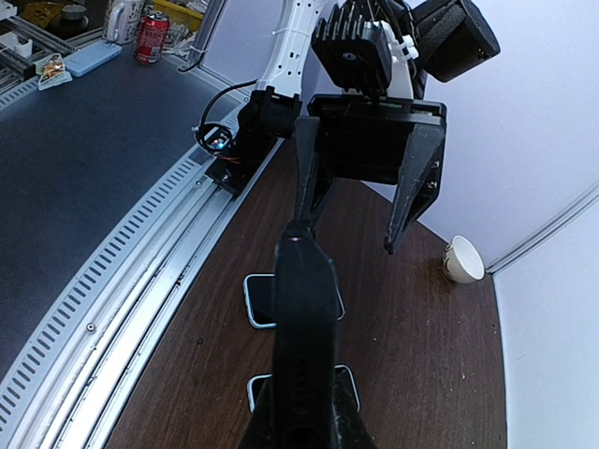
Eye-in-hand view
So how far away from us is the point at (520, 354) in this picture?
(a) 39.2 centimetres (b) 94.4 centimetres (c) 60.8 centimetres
c
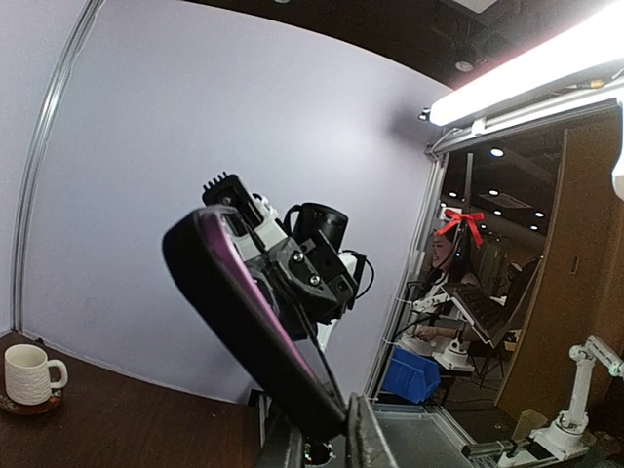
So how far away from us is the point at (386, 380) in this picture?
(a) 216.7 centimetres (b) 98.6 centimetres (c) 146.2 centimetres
b
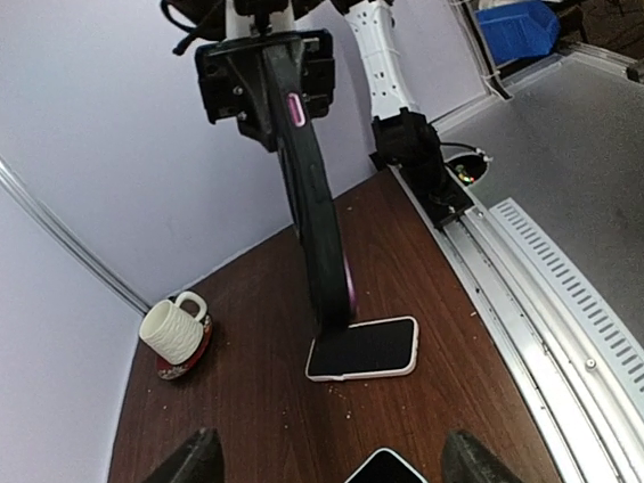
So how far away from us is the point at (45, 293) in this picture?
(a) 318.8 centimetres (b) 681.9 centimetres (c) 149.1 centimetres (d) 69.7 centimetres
d
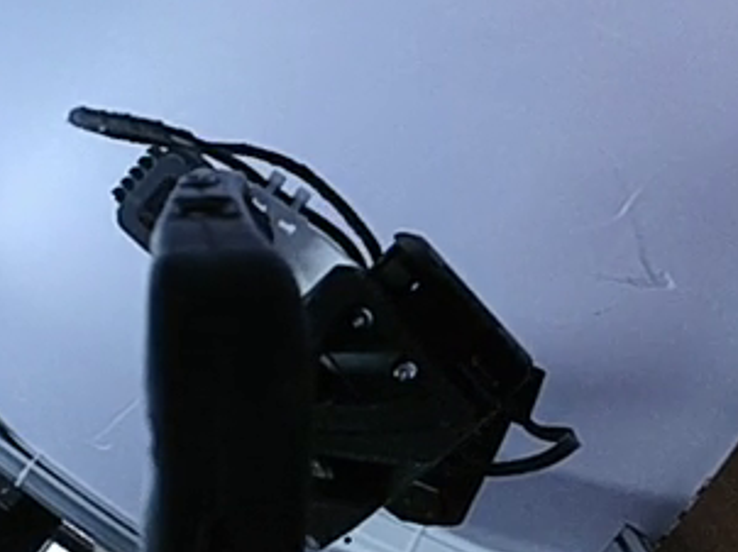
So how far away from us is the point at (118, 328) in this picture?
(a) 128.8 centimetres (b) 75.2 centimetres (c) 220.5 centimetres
b
